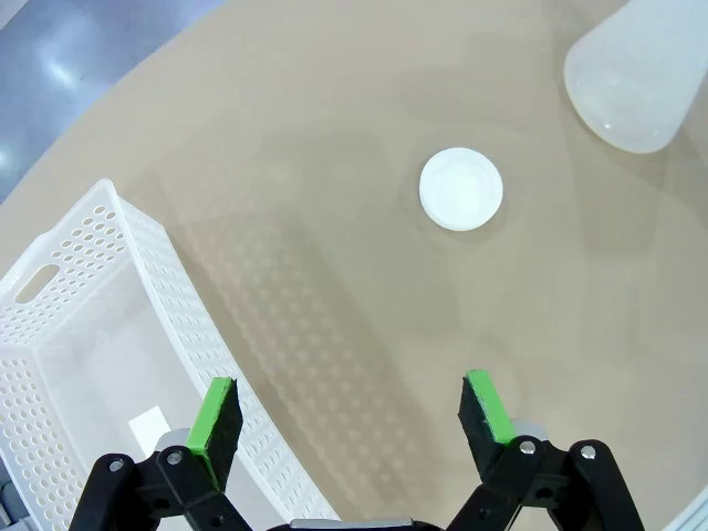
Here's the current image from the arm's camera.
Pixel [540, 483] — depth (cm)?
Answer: 9 cm
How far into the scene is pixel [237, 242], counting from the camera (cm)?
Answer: 27 cm
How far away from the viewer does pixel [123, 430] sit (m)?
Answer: 0.26 m
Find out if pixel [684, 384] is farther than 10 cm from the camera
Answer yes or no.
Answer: Yes
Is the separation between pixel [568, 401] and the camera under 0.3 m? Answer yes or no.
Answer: Yes
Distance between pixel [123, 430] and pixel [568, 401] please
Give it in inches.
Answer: 13 in
